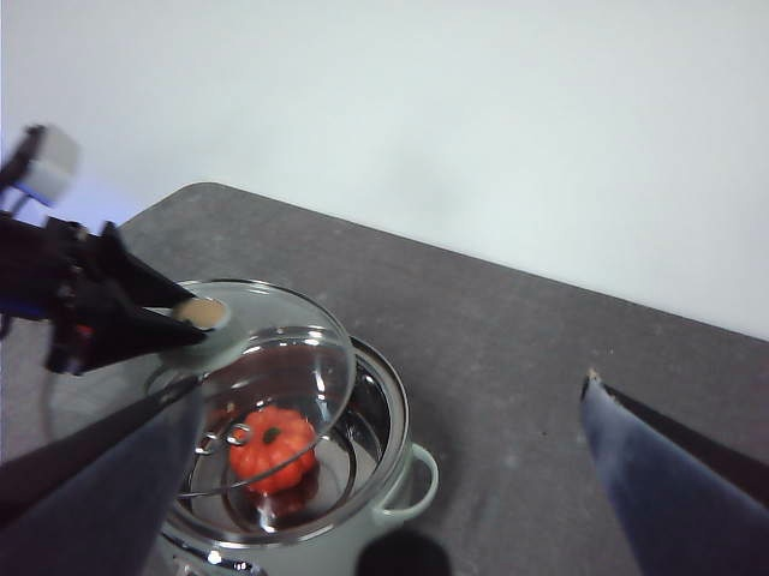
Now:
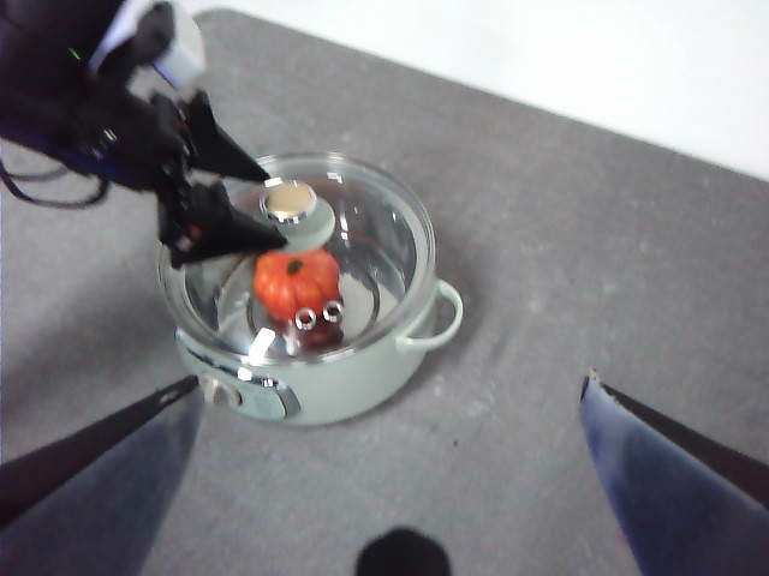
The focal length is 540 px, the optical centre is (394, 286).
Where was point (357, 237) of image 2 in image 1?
[334, 399]
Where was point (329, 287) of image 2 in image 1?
[306, 455]
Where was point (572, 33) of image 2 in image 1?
[521, 203]
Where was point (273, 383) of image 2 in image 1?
[246, 566]
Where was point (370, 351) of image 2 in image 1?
[348, 525]
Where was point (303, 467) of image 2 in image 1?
out of view
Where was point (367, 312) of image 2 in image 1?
[343, 479]
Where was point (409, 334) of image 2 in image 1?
[386, 503]
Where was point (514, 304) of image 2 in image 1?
[491, 459]
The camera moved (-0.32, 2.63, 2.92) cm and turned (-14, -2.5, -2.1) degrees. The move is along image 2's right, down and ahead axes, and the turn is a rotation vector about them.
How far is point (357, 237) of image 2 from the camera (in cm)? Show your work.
Same point in image 1: (334, 399)
Lens distortion: small
Corrected for the turn = (334, 399) rotated by (14, 2.5, 2.1) degrees = (357, 263)
Disparity in y = 263 - 237 = 26 px
Pixels from centre = 263 - 286 = -23 px
Depth = (focal length * move down - pixels from centre * move ahead) / disparity = (540 * 2.63 - (-23) * 2.92) / 26 = (1420.2 - (-67.16)) / 26 = 1487.36 / 26 = 57.2 cm
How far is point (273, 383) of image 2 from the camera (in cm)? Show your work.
Same point in image 1: (246, 566)
Lens distortion: small
Corrected for the turn = (246, 566) rotated by (14, 2.5, 2.1) degrees = (276, 408)
Disparity in y = 408 - 383 = 25 px
Pixels from centre = 408 - 286 = 122 px
Depth = (focal length * move down - pixels from centre * move ahead) / disparity = (540 * 2.63 - 122 * 2.92) / 25 = (1420.2 - 356.24) / 25 = 1063.96 / 25 = 42.6 cm
